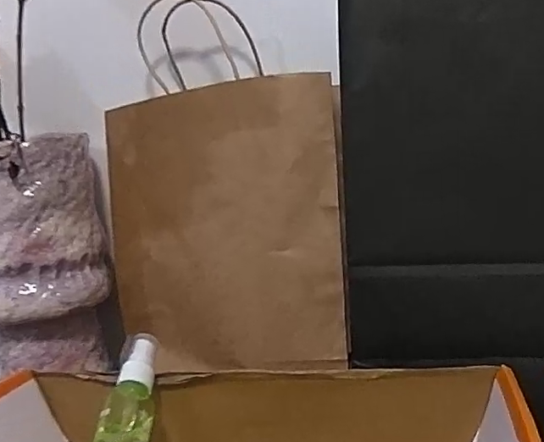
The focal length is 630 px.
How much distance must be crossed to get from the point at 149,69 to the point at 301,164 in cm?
19.1

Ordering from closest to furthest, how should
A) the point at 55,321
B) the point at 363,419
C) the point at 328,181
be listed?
the point at 363,419
the point at 328,181
the point at 55,321

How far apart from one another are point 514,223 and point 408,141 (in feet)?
0.283

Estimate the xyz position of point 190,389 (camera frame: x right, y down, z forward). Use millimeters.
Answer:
(-55, 109, 400)

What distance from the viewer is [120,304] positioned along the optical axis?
54.1 centimetres

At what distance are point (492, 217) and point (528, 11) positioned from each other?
5.48 inches

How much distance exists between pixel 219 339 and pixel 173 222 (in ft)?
0.329

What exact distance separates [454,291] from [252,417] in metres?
0.154

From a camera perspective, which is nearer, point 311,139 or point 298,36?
point 311,139

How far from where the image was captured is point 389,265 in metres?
0.405

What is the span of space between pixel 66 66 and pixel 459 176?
15.58 inches

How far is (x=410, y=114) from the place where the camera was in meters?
0.397

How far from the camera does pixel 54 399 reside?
0.424 meters

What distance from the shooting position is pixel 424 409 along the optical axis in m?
0.362

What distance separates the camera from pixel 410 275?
400 mm

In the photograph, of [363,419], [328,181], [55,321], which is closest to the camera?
[363,419]

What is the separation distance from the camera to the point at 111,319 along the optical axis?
1.888ft

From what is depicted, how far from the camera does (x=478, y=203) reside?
15.22 inches

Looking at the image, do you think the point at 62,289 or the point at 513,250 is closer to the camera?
the point at 513,250

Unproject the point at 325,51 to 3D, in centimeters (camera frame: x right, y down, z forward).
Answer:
(4.3, -14.3, 51.6)

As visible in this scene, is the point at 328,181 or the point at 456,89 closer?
the point at 456,89

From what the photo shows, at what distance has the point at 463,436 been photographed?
1.175ft

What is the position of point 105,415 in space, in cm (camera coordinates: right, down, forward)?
(-10.2, 11.4, 35.7)
